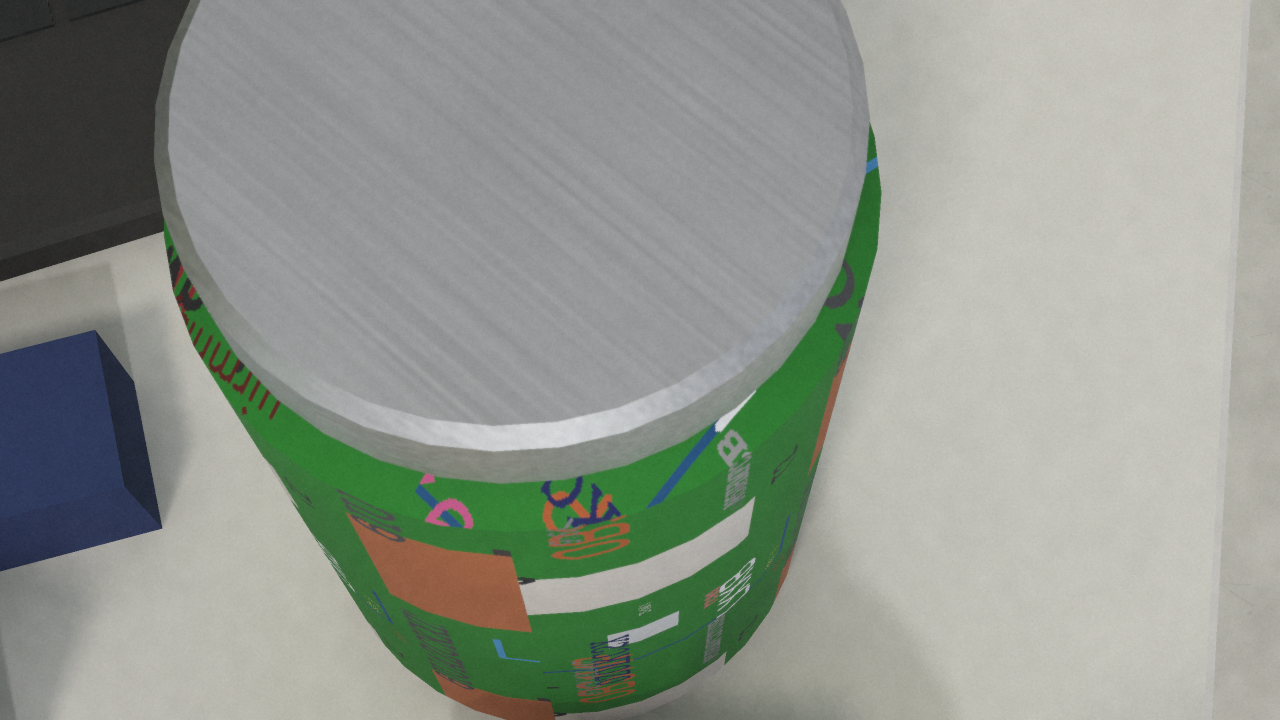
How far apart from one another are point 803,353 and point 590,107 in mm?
36

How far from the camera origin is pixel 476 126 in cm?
19.7

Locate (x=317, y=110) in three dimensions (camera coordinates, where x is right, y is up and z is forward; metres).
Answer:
(-0.034, 0.027, 0.197)

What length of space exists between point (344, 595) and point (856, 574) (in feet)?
0.30

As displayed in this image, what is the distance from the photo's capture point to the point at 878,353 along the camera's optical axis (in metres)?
0.35

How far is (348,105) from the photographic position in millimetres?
198

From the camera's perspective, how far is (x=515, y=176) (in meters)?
0.19

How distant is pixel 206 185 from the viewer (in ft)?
0.64

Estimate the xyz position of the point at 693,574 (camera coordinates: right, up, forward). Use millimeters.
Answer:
(7, -28, 240)

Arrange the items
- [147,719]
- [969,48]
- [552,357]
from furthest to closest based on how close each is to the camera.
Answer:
1. [969,48]
2. [147,719]
3. [552,357]

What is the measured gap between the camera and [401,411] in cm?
18.5

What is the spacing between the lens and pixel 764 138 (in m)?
0.20

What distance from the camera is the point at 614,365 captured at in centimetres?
18.7

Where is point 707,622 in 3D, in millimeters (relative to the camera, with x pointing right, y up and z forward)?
(10, -39, 275)

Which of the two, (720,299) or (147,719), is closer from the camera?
(720,299)

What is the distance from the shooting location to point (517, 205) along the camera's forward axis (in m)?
0.19

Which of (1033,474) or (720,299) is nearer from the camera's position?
(720,299)

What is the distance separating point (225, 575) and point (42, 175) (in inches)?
3.31

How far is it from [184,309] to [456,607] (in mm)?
56

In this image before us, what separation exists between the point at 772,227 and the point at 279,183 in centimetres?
5.2

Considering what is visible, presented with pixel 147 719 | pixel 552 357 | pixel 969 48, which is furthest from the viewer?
pixel 969 48

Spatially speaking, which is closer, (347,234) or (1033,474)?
(347,234)

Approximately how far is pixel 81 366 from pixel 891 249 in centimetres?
15.0
